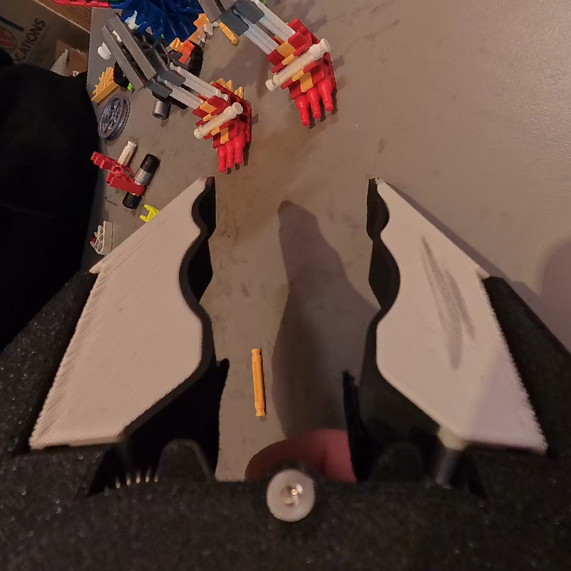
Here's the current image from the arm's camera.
Say whether pixel x=273, y=532 sits closer to the lens than pixel x=316, y=389 does. (yes/no)
Answer: yes
Is pixel x=244, y=408 further back in the scene than pixel x=503, y=109? (yes/no)
Answer: yes
Could you estimate how far pixel x=479, y=471 is from the camera? Use centimeters. Number only.
Answer: 6.2
